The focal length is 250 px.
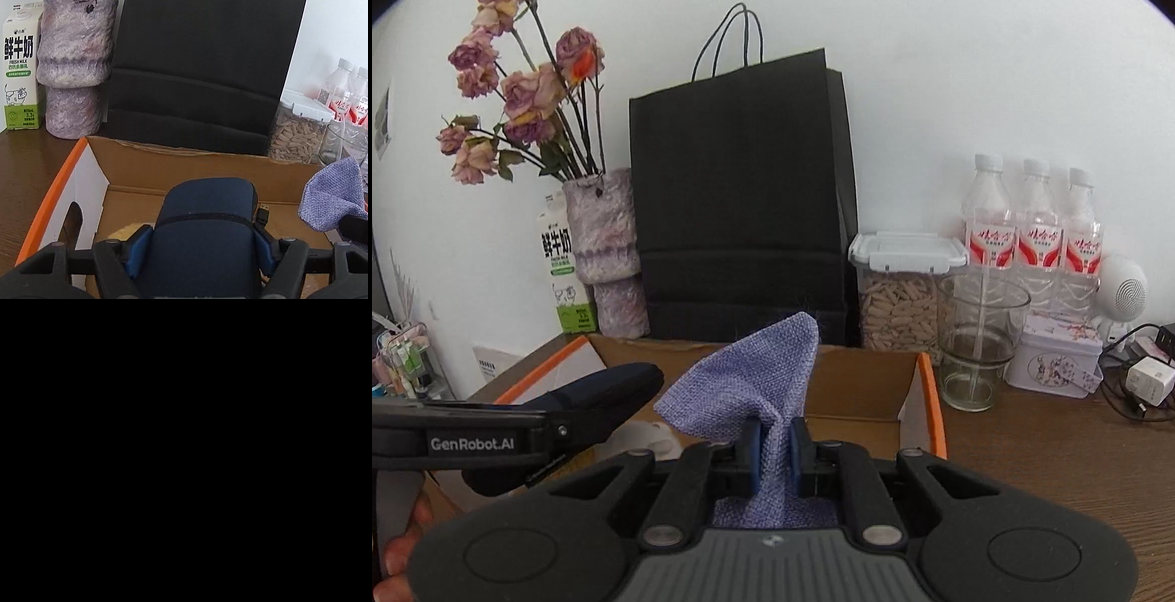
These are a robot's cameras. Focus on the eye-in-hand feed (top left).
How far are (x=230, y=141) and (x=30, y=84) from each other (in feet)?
1.182

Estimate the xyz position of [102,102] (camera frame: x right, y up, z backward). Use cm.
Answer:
(-14.5, 8.5, -42.4)

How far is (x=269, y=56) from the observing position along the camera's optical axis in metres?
0.325

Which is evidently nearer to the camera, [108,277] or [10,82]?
[108,277]

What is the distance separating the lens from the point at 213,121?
1.250 feet

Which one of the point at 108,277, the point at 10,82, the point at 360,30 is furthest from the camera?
the point at 360,30

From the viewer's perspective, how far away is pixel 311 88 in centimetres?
46.0

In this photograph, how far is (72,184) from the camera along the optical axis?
21.3 cm

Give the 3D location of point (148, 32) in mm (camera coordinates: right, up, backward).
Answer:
(-52, 166, -325)

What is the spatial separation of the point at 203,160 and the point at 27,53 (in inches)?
13.63

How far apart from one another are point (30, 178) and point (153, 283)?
0.909 feet

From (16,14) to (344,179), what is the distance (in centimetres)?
52.1

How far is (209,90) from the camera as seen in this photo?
36.0 cm

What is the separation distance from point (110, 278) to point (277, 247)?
0.070 metres

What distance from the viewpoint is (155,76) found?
0.353 meters

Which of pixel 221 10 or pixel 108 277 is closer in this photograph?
pixel 108 277

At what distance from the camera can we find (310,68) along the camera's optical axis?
44.1 cm

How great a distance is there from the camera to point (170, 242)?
0.372ft

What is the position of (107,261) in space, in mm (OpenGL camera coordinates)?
(-28, -40, -81)

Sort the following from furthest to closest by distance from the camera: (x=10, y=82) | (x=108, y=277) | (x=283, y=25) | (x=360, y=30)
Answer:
(x=360, y=30), (x=10, y=82), (x=283, y=25), (x=108, y=277)

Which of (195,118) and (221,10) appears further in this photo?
(195,118)

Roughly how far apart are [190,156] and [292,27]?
23.2cm

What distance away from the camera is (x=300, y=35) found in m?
0.411
